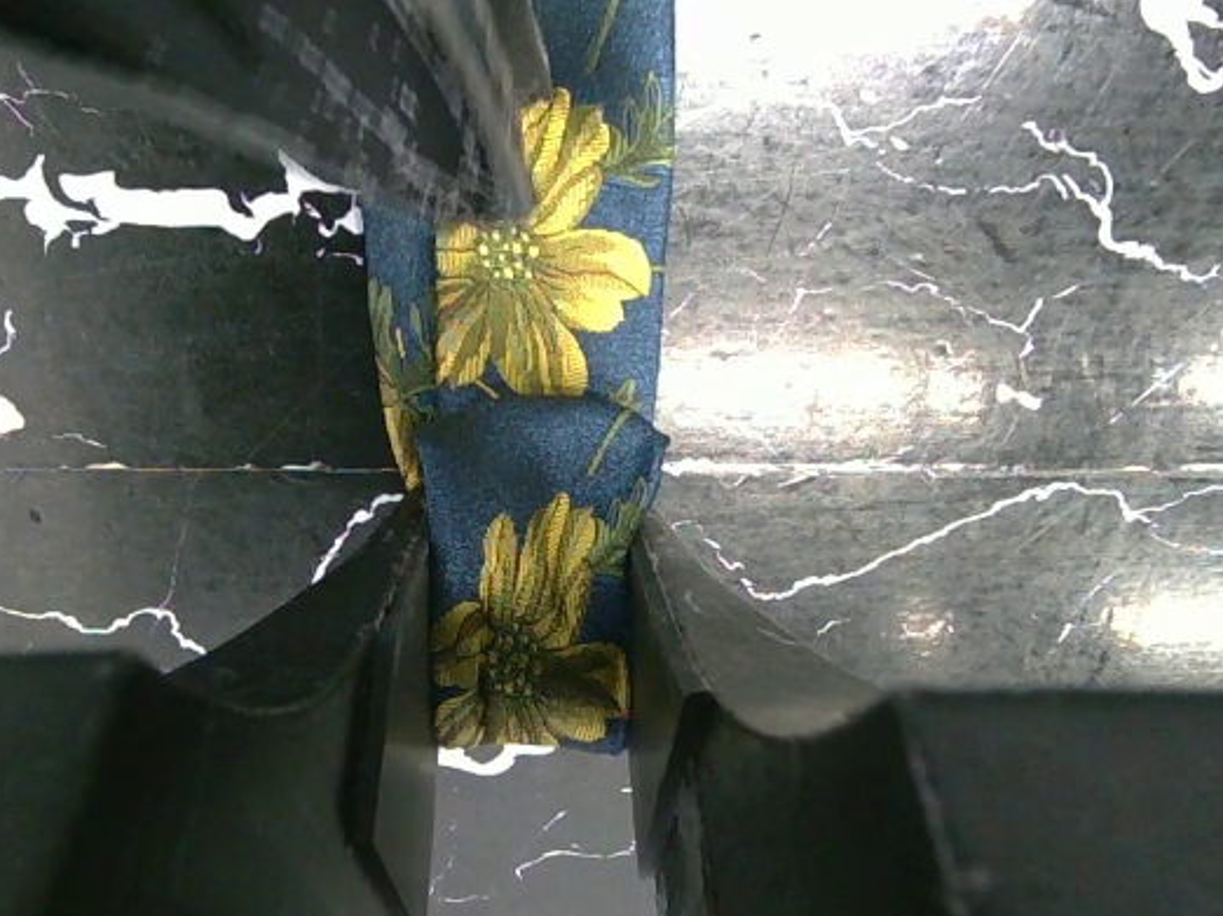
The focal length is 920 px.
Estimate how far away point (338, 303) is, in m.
0.141
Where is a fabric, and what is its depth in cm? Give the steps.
Position in the image: (516, 329)
Edges: (371, 281), (662, 290)
Size in pixels = √((662 − 371)² + (290 − 281)²) = 291 px
Actual size ≈ 4.2 cm
Depth = focal length × actual size / size in pixels = 920 × 4.2 / 291 = 13.3 cm
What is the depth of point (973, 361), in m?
0.151
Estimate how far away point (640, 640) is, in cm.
8.7
